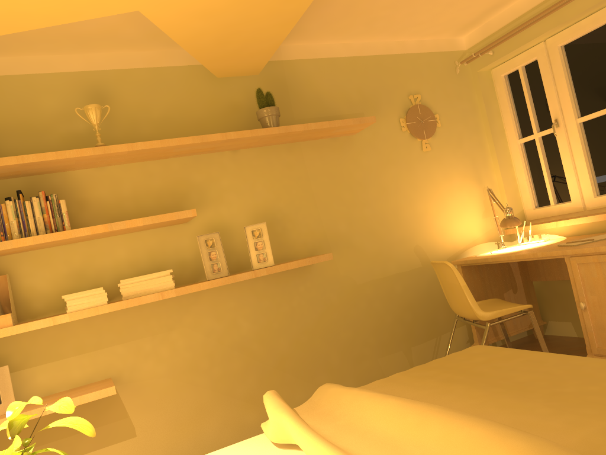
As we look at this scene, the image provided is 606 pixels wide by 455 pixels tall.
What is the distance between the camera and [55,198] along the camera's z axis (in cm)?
266

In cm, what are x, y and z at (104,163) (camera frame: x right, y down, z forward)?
(-111, -35, 292)

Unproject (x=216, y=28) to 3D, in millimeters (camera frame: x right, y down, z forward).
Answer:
(-412, -952, 2509)

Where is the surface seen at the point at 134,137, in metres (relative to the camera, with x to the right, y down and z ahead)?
(-0.99, -0.53, 3.08)

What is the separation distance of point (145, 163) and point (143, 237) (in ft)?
1.43

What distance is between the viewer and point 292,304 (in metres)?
3.34

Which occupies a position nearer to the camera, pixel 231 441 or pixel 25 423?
pixel 25 423

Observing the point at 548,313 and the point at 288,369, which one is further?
the point at 548,313

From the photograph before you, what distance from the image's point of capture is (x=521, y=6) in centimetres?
366

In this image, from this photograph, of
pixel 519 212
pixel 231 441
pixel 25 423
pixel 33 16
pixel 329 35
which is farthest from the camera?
pixel 519 212

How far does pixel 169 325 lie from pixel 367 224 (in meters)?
1.48

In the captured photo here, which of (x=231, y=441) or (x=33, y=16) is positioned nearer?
(x=33, y=16)

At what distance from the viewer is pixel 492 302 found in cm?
342

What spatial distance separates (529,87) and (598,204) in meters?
1.01

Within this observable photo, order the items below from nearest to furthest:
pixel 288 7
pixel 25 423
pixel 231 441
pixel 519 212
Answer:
pixel 25 423 < pixel 288 7 < pixel 231 441 < pixel 519 212

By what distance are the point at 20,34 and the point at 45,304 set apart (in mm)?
1393

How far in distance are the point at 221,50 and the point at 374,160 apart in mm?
1405

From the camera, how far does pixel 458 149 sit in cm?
403

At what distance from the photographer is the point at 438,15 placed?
3.62 metres

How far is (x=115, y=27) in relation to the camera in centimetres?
280

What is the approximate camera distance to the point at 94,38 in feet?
9.42

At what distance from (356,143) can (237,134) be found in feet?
3.30

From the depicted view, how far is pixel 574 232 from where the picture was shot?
3604 mm
